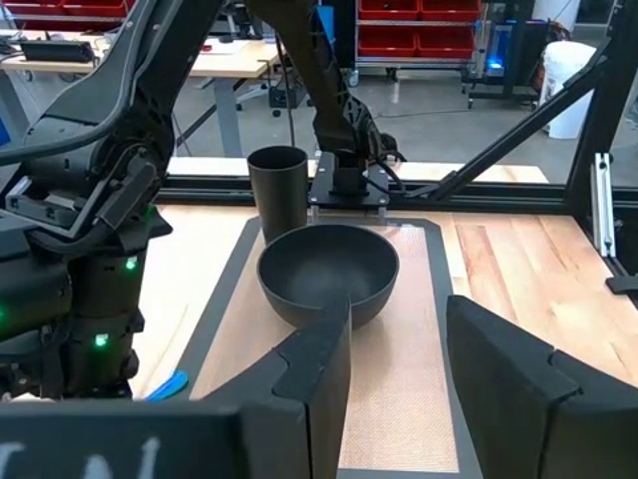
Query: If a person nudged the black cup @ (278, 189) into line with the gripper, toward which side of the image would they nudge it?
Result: Right.
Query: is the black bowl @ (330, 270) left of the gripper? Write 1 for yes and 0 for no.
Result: 1
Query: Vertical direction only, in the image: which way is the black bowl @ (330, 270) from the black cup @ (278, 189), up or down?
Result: Down.
